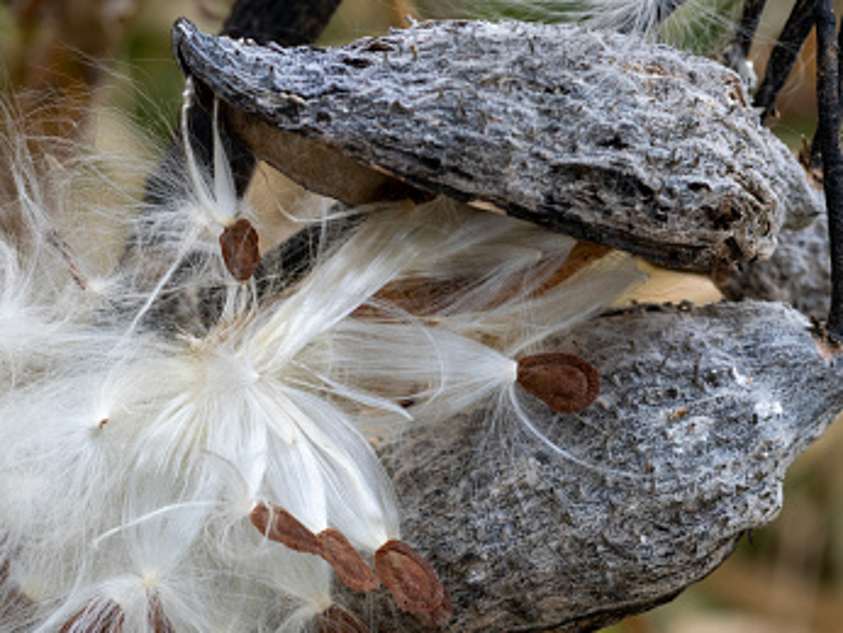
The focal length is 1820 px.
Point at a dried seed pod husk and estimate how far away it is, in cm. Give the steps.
Position in the image: (522, 132)
Edges: (181, 64), (810, 186)
Size in pixels = √((810 − 181)² + (186 − 64)²) = 641 px
Actual size ≈ 6.5 cm
Distance from the camera = focal length × actual size / size in pixels = 1820 × 6.5 / 641 = 18.5 cm
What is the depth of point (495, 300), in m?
0.209
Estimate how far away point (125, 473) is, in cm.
20.5
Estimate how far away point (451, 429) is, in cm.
20.5
